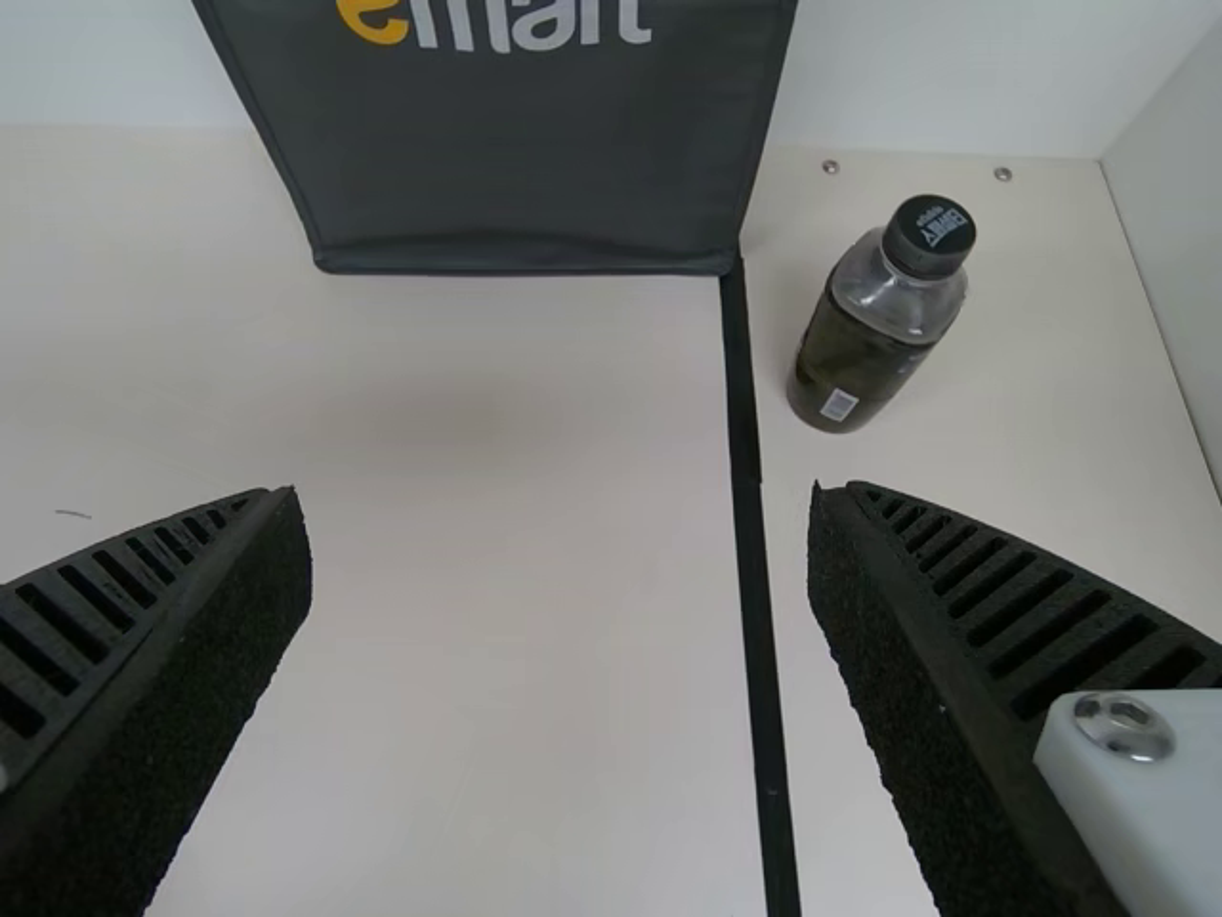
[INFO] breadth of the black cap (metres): 0.037
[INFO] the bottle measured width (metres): 0.064
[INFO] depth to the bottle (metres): 0.369
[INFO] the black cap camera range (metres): 0.351
